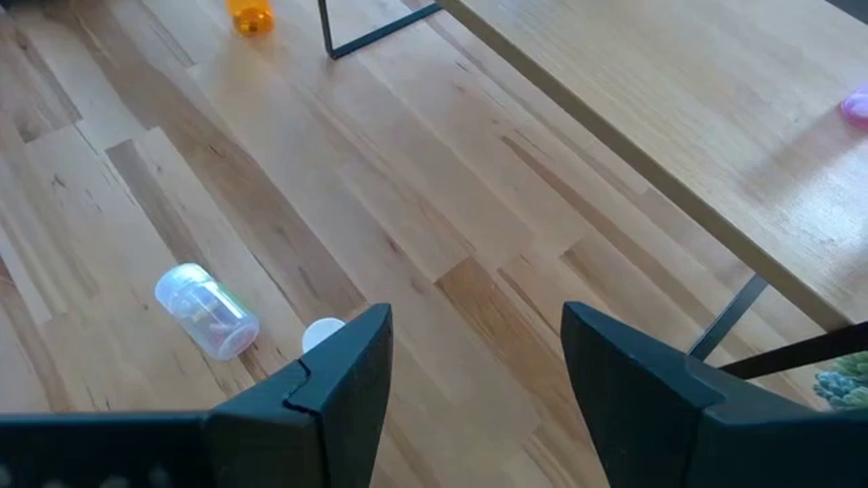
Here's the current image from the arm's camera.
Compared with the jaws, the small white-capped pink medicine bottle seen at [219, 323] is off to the left.
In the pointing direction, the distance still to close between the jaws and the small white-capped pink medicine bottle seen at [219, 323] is 13.7 centimetres.
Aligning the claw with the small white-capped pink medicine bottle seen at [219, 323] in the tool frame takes 14.7 centimetres to the left and 8.3 centimetres down.
